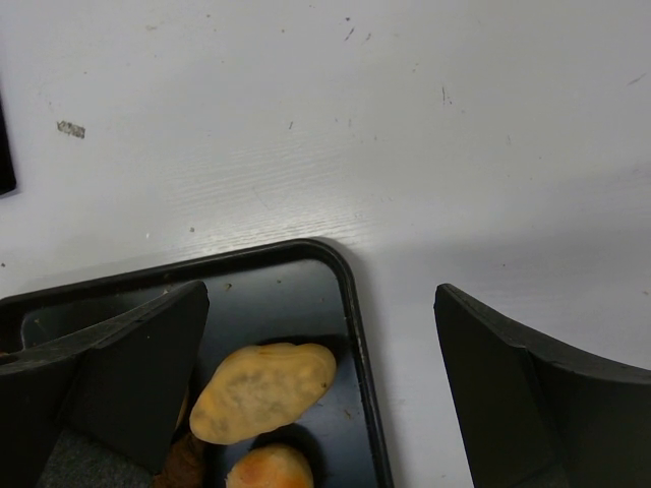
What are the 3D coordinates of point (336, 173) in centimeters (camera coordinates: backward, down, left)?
(-30.4, -5.1, -0.1)

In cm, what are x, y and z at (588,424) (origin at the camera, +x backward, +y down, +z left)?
(-6.1, 2.8, -3.9)

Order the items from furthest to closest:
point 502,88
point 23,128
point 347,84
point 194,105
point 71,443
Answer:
1. point 23,128
2. point 194,105
3. point 347,84
4. point 502,88
5. point 71,443

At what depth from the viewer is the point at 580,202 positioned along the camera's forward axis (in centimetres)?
27.0

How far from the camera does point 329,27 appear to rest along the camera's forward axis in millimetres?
301

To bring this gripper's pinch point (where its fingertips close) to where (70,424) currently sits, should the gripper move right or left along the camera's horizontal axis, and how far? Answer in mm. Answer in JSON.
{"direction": "left", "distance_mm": 42}

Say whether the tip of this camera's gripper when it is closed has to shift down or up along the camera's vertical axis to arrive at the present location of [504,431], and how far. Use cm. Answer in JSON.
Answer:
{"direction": "down", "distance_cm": 2.4}

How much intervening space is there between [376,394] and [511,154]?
20.2 cm

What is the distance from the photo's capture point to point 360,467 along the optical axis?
307 mm

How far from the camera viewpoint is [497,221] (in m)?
0.281

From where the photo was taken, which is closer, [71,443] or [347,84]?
[71,443]

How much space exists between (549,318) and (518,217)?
7.4 cm

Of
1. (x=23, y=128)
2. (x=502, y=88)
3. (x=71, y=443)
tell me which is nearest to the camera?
(x=71, y=443)

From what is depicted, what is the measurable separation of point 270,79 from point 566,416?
0.999 feet

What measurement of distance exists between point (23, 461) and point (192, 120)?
0.302m

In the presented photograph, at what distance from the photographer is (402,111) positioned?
292 mm

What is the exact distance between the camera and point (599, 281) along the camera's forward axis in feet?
0.881

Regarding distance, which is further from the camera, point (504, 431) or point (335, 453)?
point (335, 453)

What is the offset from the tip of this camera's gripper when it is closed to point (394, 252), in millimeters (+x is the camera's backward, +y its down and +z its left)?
(-148, -11, -50)

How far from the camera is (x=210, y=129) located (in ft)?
1.063

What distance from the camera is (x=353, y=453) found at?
307 millimetres

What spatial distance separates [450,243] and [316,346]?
12.0 centimetres

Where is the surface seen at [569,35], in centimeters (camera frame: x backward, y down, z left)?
(-26.8, -14.0, -15.9)

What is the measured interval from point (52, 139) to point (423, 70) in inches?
12.91

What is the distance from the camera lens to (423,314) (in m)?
0.294

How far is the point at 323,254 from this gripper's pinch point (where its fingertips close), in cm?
14.5

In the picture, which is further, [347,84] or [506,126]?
[347,84]
